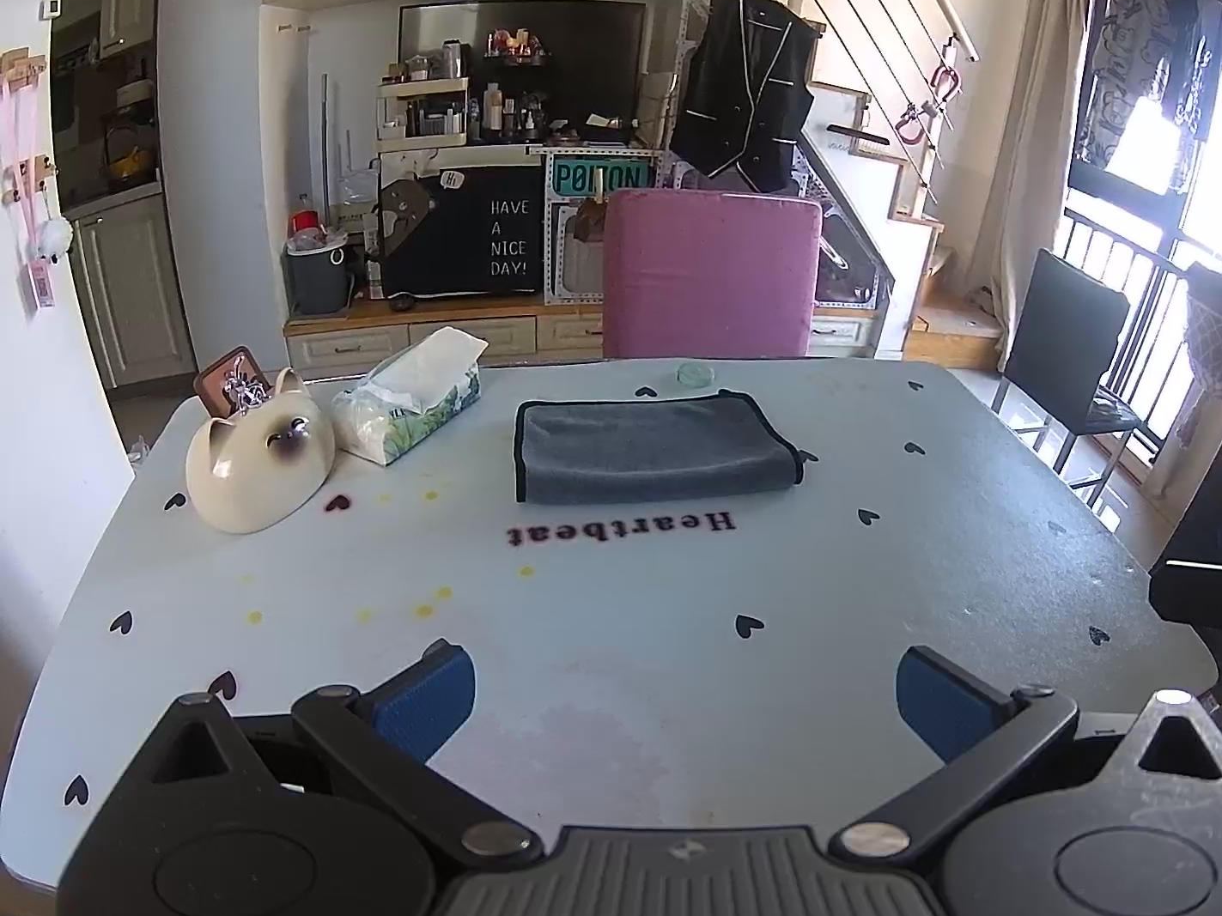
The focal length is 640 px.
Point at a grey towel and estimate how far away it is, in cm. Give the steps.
Pixel: (648, 452)
Endpoints: (513, 456), (787, 440)
Apparent span = sqrt((787 - 513)^2 + (456 - 440)^2) = 274 px
Real span: about 29.9 cm
Distance from the camera = focal length * real span / apparent span = 640 * 29.9 / 274 = 69.8 cm
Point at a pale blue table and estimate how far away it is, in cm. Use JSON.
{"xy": [644, 607], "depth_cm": 53.2}
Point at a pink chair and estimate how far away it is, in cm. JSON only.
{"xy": [708, 276], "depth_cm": 205.9}
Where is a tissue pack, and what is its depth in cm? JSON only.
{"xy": [412, 409], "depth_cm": 63.1}
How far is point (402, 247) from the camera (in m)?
2.04
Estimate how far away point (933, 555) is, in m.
0.62
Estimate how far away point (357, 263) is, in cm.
211.9
